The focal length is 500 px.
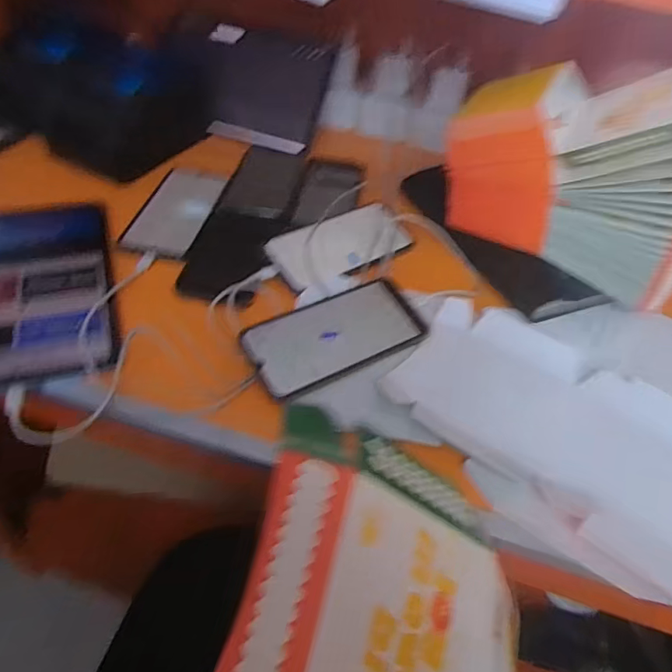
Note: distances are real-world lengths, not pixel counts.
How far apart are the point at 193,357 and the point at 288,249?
5.81 inches

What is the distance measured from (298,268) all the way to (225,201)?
129mm

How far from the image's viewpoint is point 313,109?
0.71 m

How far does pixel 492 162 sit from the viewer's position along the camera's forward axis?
1.605 feet

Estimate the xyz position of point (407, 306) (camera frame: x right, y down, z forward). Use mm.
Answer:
(70, -28, 486)

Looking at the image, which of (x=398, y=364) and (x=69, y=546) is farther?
(x=69, y=546)

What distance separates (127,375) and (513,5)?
447 mm

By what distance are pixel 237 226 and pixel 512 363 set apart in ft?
1.05

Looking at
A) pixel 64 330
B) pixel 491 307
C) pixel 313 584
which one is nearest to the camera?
pixel 313 584

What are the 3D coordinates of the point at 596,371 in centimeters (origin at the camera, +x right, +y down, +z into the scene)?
(24.0, 3.3, 46.0)

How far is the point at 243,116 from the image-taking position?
747mm

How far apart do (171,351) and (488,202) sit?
35.2 centimetres

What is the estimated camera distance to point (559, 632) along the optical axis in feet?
2.92

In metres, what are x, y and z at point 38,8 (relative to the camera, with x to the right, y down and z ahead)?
(-0.388, -0.428, 0.651)

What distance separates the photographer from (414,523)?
0.22 meters

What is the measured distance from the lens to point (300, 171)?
64.1cm

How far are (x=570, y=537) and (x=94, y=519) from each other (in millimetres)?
1049

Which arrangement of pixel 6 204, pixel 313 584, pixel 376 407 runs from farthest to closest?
pixel 6 204 → pixel 376 407 → pixel 313 584

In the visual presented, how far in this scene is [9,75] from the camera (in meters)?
0.63

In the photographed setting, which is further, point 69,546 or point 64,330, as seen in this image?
point 69,546

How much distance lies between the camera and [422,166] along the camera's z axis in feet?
2.14

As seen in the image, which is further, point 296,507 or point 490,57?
point 490,57

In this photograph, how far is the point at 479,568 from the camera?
0.804 ft
